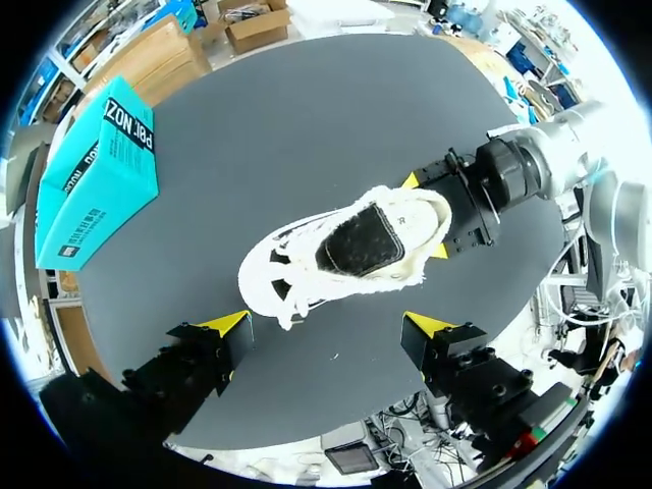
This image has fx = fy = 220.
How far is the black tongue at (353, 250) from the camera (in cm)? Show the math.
True size ≈ 6.7 cm
Opposite edges: (322, 269), (391, 228)
Size in the image = sqrt((391 - 322)^2 + (269 - 228)^2) = 80 px
Distance from the camera = focal length * true size / size in the image = 220 * 6.7 / 80 = 18.4 cm
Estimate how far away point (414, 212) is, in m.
0.248
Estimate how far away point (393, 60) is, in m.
0.320
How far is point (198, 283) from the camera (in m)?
0.251
